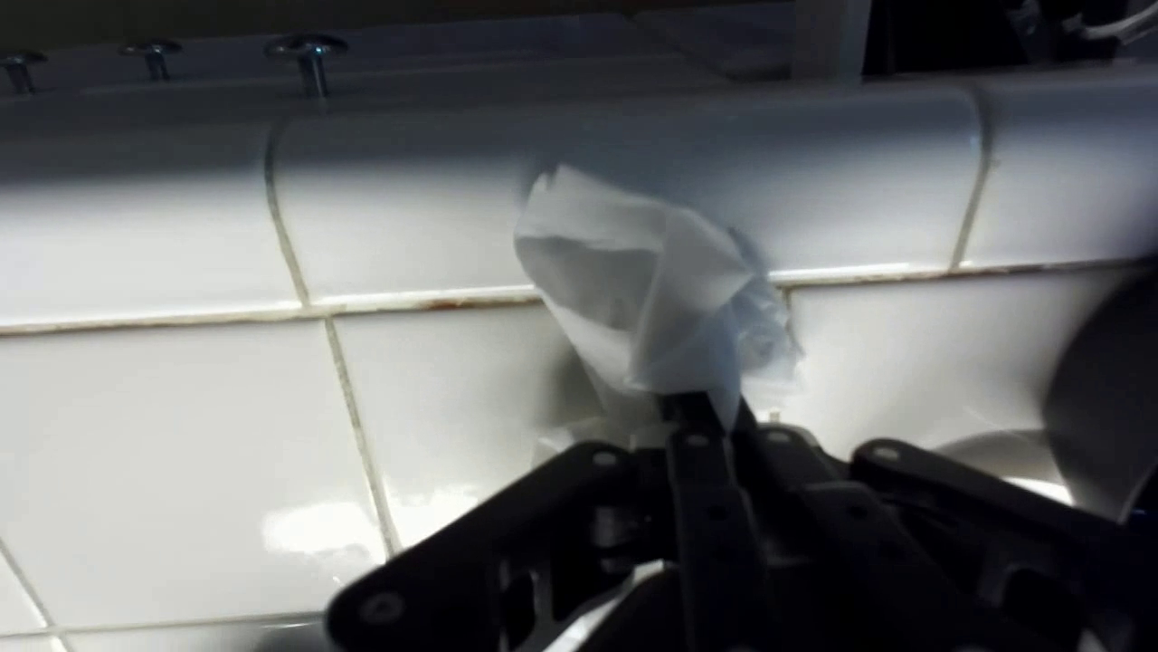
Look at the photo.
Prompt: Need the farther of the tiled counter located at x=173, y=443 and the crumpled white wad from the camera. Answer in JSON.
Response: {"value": "tiled counter"}

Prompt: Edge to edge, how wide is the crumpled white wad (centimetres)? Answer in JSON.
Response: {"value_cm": 4.6}

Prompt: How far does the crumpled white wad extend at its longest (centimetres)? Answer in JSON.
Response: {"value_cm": 7.0}

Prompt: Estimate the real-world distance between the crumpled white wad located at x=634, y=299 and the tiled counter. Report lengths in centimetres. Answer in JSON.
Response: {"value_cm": 12.9}

